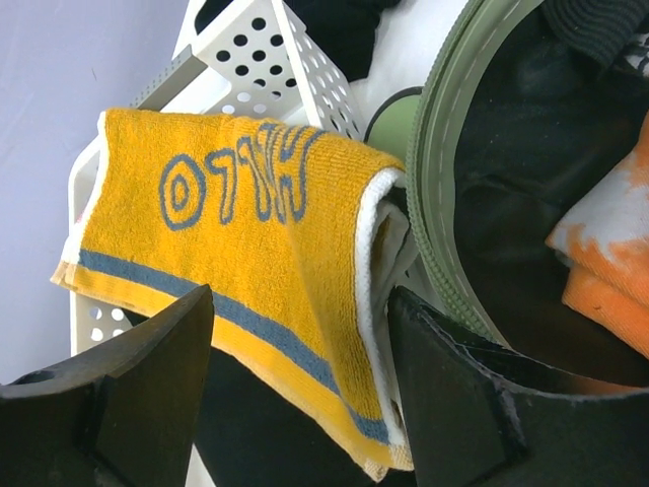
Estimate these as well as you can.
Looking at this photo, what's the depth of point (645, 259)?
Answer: 5.6 inches, roughly.
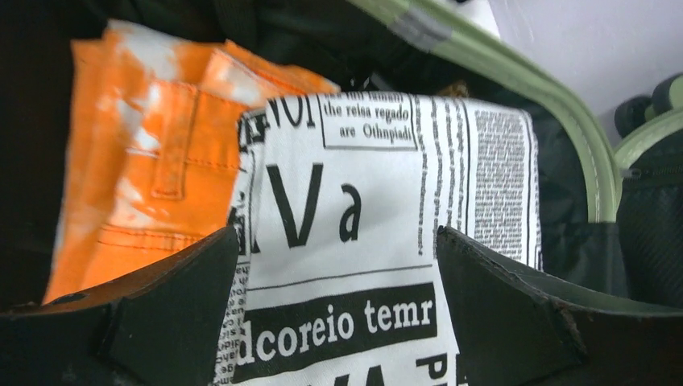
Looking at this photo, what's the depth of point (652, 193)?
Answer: 10.6 inches, roughly.
